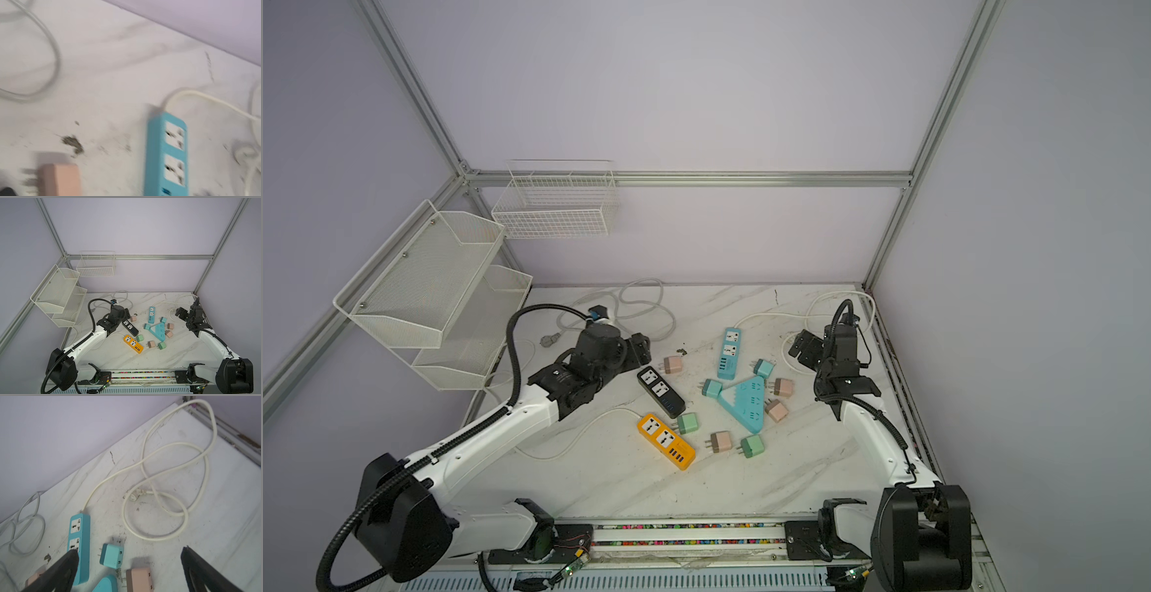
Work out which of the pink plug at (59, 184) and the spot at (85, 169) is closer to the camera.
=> The pink plug at (59, 184).
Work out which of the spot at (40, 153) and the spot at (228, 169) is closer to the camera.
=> The spot at (40, 153).
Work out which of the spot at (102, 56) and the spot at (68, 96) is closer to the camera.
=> The spot at (68, 96).
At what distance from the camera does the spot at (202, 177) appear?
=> 0.451 m.
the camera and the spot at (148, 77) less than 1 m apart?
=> Yes.
